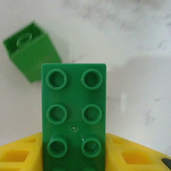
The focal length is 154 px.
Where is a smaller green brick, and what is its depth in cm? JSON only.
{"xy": [30, 54], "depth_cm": 10.8}
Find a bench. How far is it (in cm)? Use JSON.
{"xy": [151, 98], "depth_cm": 14.4}
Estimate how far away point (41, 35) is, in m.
0.105
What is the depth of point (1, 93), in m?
0.133
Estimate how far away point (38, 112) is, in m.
0.135
